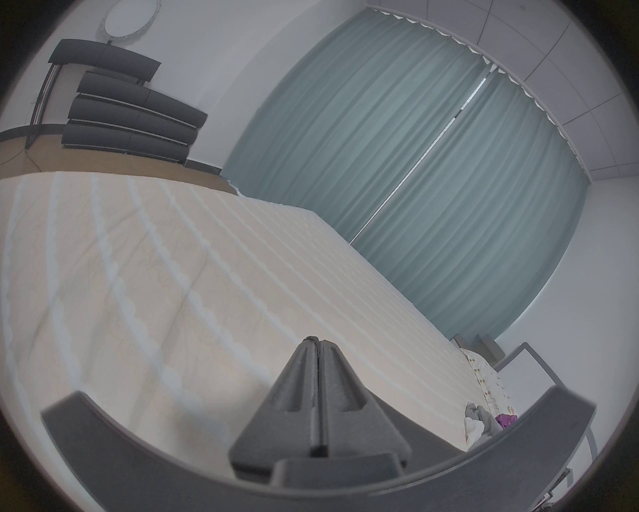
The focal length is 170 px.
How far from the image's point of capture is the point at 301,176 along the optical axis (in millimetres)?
1468

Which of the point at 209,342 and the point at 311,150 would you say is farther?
the point at 311,150

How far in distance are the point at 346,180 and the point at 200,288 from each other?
4.517ft

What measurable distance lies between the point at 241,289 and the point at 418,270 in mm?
1365

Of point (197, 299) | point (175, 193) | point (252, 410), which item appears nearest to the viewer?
point (252, 410)

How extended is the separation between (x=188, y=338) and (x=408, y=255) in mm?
1407

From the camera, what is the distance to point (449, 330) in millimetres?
1263

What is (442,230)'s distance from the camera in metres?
1.155

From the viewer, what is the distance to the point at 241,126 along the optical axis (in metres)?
1.483

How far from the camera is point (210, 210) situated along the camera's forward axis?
0.349 meters

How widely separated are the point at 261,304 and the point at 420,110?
1.752 meters

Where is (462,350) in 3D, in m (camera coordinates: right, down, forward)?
(1.124, 0.738, 0.996)

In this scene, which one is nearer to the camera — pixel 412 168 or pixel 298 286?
pixel 298 286

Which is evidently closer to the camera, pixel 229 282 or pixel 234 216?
pixel 229 282

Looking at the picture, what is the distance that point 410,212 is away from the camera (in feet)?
3.988

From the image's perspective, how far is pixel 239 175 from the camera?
5.619 ft

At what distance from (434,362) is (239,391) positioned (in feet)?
2.267

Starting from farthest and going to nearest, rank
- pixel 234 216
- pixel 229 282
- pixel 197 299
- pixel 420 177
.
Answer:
pixel 420 177 > pixel 234 216 > pixel 229 282 > pixel 197 299

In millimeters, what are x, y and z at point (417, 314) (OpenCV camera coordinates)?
(593, 351, 920)

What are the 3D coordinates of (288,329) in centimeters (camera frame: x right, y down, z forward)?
(-4.6, 11.2, 24.9)

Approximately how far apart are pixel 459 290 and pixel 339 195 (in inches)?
50.70

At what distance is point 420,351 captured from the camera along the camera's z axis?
1.657 feet

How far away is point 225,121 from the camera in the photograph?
131.3cm
